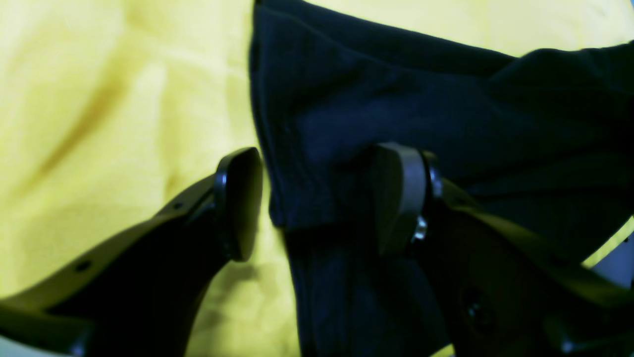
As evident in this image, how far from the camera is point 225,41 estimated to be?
0.383 feet

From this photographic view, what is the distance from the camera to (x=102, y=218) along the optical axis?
99mm

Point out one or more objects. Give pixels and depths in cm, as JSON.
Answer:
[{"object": "T-shirt", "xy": [396, 98], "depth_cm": 14.0}]

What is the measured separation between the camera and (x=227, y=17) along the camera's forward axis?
11.6 centimetres

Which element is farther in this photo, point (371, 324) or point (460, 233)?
point (371, 324)

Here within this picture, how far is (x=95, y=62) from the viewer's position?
9.8 cm

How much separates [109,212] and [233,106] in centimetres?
6.3

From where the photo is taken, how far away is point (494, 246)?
6.4 cm

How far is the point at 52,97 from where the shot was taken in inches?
3.68

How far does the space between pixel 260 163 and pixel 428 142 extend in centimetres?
9.1

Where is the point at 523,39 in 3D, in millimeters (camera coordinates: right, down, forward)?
(146, -103, 193)

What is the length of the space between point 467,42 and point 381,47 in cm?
6.8

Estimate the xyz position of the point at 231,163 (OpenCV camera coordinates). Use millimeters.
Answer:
(-29, -6, 86)

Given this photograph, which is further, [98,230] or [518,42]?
[518,42]

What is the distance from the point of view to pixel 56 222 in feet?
0.310

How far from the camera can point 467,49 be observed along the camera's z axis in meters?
0.166

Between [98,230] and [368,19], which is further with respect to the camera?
[368,19]

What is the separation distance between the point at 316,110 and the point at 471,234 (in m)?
0.082
